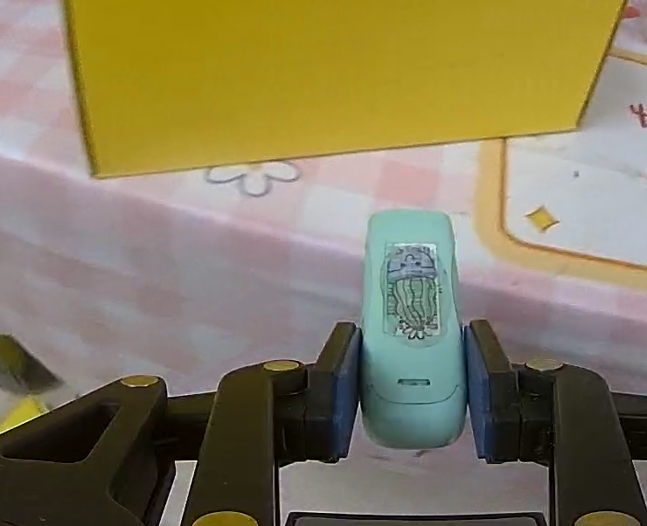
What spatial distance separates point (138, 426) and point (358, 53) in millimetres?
197

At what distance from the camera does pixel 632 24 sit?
41.6cm

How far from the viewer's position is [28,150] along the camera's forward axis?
27.6 cm

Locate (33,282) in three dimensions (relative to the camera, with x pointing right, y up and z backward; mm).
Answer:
(-160, -15, -335)

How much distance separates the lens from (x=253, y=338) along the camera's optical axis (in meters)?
0.307

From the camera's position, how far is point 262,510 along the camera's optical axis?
0.229 feet

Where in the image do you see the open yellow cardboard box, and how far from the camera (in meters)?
(329, 31), 0.237 meters

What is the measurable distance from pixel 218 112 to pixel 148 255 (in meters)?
0.074

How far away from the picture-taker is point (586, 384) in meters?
0.095

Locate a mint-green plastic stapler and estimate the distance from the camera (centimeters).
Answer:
(412,328), 14.3 centimeters

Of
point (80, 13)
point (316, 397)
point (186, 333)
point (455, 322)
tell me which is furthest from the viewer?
point (186, 333)

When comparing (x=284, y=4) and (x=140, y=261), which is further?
(x=140, y=261)

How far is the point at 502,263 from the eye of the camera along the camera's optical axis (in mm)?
256

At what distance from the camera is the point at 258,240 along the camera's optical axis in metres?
0.261

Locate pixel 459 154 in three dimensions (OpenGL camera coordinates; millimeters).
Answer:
(63, 51, -298)

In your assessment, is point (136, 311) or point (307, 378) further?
point (136, 311)

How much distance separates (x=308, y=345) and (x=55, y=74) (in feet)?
0.627

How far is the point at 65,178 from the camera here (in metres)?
0.270

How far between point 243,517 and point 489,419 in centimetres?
4.9
